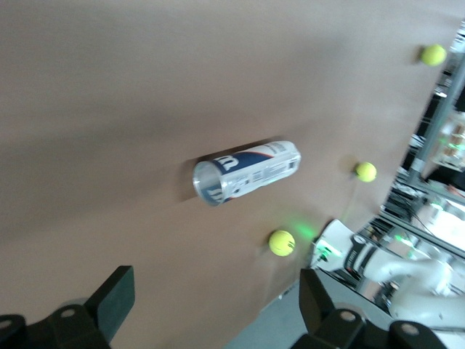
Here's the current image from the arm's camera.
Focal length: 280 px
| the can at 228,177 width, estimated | 7.1 centimetres |
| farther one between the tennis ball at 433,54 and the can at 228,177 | the tennis ball |
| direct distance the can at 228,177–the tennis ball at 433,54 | 95.4 centimetres |
